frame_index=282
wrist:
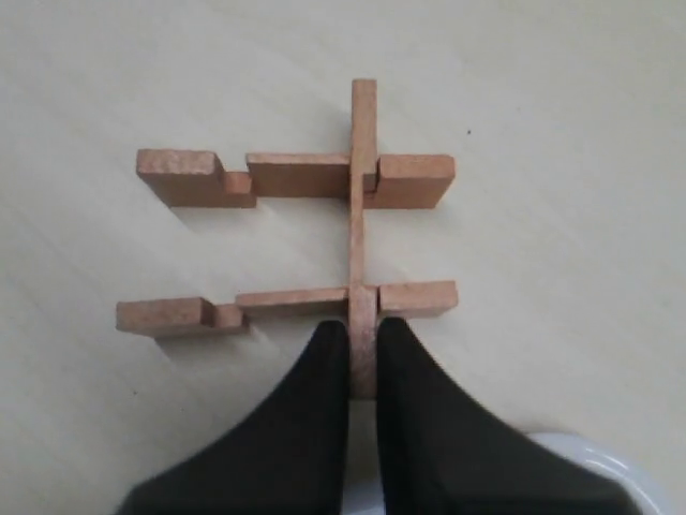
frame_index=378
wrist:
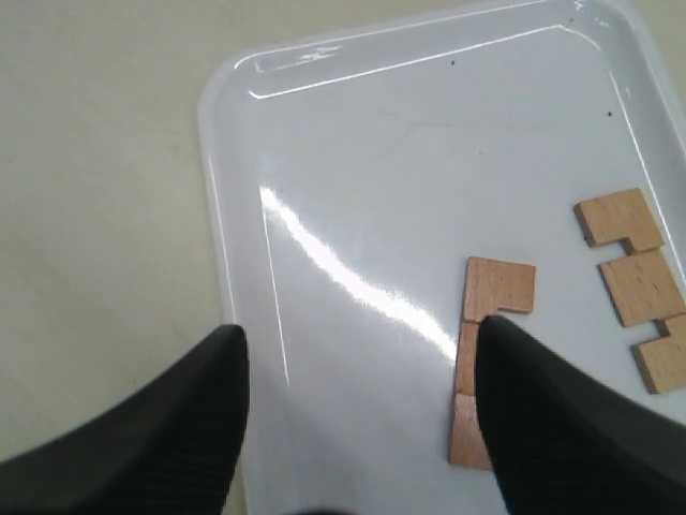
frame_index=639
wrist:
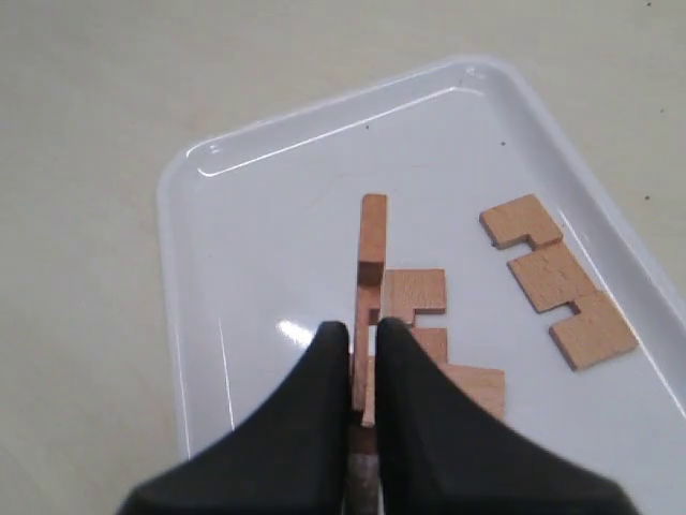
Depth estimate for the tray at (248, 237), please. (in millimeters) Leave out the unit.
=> 256
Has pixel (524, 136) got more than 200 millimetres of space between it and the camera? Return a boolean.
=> True
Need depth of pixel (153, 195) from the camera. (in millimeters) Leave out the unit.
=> 282
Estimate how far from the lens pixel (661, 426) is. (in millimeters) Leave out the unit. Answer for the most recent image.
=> 183
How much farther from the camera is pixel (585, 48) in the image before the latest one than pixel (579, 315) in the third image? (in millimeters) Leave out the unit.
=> 33
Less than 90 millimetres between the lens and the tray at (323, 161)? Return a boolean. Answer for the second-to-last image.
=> False
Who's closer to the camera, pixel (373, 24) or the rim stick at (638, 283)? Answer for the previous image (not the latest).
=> rim stick at (638, 283)
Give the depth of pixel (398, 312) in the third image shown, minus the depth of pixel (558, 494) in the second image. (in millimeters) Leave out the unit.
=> 138
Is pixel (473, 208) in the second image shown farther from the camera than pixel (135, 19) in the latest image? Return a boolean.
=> False
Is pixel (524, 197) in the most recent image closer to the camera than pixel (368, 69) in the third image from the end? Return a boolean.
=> False
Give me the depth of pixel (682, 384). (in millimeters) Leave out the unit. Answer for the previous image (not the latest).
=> 192
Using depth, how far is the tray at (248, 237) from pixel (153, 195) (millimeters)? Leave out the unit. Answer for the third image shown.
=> 64
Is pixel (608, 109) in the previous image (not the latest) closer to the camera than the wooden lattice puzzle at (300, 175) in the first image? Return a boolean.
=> False
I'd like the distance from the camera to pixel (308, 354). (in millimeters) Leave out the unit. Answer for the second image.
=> 204
